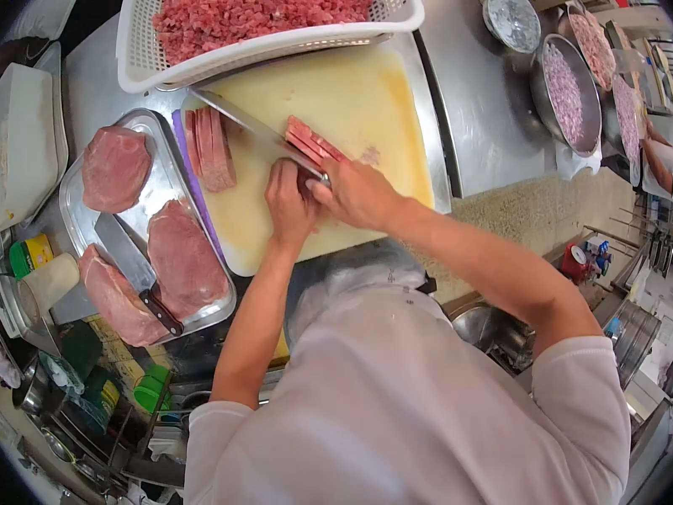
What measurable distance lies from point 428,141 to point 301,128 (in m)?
0.252

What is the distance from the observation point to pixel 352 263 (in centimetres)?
54.7

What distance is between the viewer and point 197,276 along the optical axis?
42.0 cm

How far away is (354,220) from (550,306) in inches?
9.91

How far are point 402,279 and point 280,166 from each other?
320 millimetres

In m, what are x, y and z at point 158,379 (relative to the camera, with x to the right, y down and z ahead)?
(-1.239, 0.890, 1.313)

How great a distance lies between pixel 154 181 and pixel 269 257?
0.924 feet

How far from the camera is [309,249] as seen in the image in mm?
461

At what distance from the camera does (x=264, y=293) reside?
360 mm

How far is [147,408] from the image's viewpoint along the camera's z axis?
1.242 meters

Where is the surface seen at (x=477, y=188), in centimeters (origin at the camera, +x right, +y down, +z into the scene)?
(29.2, -13.2, 46.8)

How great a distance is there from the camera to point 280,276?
378 mm

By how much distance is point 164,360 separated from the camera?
1.428m

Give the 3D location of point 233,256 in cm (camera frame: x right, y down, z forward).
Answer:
(-18.0, 0.9, 42.8)

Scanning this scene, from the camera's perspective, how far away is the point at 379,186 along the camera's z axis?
1.018 ft

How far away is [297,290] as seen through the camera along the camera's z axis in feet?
1.778

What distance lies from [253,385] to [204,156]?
33.4 centimetres

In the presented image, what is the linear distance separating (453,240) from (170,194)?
470mm
